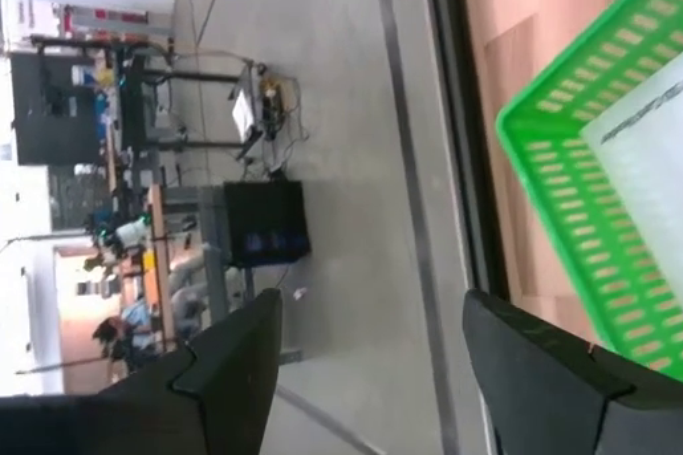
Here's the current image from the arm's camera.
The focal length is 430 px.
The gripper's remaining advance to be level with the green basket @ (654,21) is 94 millimetres.
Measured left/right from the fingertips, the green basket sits 118 millimetres right.
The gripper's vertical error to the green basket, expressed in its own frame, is 77 millimetres up.
